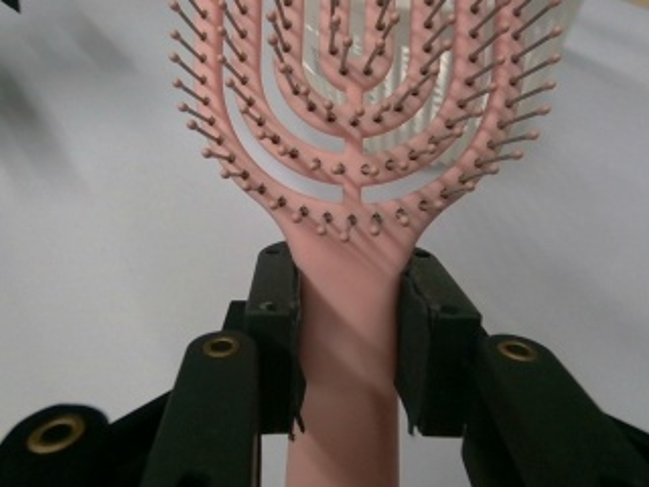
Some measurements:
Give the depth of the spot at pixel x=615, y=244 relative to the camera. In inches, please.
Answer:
About 8.8 inches.
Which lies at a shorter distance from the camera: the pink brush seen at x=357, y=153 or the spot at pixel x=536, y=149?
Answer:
The pink brush seen at x=357, y=153.
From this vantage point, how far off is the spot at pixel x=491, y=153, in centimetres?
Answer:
About 7.7 centimetres.
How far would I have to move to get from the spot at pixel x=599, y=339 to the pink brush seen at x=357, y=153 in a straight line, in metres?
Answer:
About 0.177 metres.
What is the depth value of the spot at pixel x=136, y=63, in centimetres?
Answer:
About 34.4 centimetres.
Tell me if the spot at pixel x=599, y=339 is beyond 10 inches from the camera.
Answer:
No.
